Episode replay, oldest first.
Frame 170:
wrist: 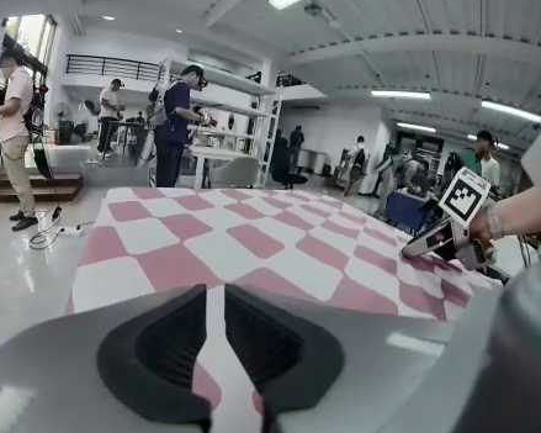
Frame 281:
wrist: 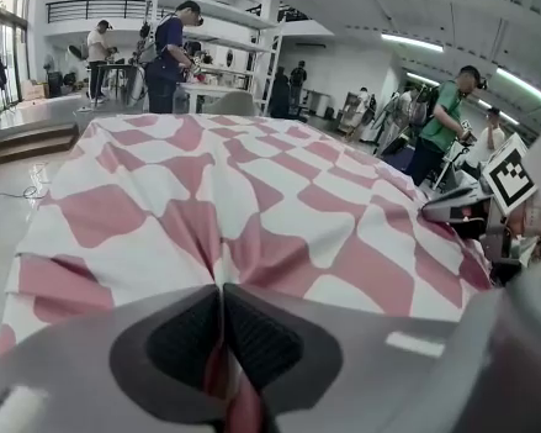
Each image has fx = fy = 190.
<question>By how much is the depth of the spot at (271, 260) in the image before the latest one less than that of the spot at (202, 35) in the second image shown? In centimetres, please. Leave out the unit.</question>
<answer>139.5</answer>
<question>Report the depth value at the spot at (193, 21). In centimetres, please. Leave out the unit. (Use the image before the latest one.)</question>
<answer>181.0</answer>
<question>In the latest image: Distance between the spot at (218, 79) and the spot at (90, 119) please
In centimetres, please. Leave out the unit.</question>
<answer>430.8</answer>
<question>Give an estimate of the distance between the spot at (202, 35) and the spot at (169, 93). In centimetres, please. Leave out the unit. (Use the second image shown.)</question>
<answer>124.6</answer>
